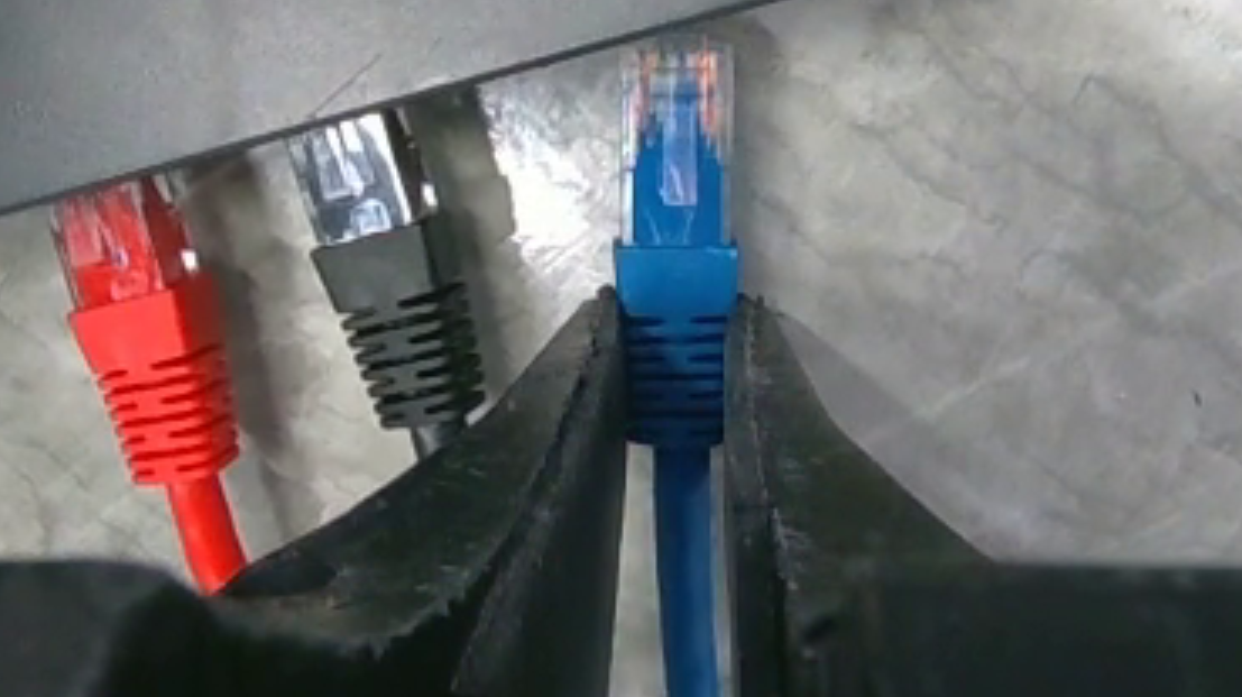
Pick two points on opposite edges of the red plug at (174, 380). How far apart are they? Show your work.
Actual size ≈ 1.3 cm
Opposite edges: (110, 407), (222, 361)
Size in the image = √((222 − 110)² + (407 − 361)²) = 121 px
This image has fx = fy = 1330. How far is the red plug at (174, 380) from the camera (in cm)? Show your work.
Depth = focal length × actual size / size in the image = 1330 × 1.3 / 121 = 14.3 cm
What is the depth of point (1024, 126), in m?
0.147
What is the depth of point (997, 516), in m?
0.154
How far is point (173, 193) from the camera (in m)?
0.149
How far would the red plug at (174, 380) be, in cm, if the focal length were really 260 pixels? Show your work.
Depth = focal length × actual size / size in the image = 260 × 1.3 / 121 = 2.8 cm
